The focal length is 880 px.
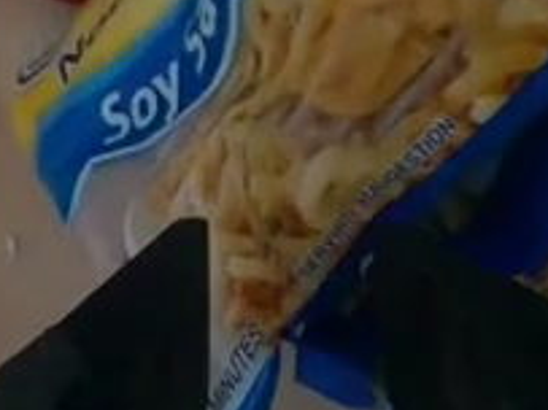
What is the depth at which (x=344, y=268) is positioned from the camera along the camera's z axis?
0.128 meters

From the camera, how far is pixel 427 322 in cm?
8.9

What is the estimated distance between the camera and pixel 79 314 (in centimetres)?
7.9

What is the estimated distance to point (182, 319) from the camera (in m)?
0.082

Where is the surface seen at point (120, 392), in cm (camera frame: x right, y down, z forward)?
(-1.1, 1.4, 6.5)

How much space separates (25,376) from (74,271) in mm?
136

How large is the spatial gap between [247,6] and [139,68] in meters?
0.023

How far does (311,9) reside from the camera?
5.15 inches

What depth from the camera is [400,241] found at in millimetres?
101

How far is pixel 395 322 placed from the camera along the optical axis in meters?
0.099

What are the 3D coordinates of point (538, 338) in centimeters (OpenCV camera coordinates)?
(2.2, 1.1, 7.6)

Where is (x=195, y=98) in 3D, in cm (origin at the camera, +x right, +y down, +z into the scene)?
(-1.3, -1.8, 14.1)

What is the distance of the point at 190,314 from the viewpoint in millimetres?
85

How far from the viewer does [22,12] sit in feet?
0.679
